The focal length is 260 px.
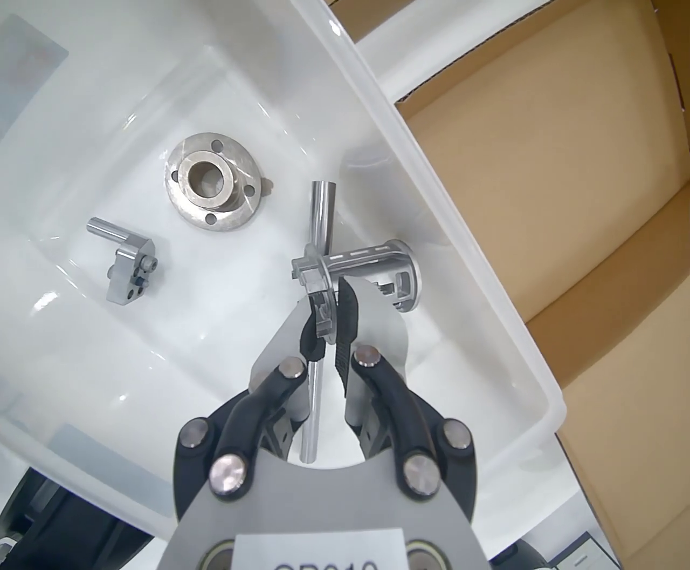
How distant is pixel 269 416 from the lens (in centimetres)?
7.3

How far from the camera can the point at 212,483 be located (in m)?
0.053

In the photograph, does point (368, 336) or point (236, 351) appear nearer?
point (368, 336)

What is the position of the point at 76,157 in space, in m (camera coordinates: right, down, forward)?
(-0.160, -0.076, 0.143)

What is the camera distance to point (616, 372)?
186 millimetres

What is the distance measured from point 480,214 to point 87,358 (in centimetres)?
32.5

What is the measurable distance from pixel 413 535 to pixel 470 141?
23.6cm

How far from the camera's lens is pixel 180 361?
0.195m

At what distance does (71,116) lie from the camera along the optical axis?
136 millimetres

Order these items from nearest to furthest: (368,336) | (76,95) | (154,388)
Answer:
(368,336), (76,95), (154,388)

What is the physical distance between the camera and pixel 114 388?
189 mm

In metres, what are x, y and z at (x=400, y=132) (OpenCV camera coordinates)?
(0.025, -0.065, 0.109)

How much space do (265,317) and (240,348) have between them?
0.106 ft

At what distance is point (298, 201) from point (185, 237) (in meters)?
0.080

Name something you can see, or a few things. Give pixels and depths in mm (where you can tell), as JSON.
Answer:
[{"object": "round flange", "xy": [211, 182], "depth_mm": 165}, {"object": "pin", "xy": [129, 263], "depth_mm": 156}, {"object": "steel rod", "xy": [322, 216], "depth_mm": 158}, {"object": "clear plastic bin", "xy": [431, 177]}]

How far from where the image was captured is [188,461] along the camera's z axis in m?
0.063

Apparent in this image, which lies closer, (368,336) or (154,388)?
(368,336)

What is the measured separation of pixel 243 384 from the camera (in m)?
0.210
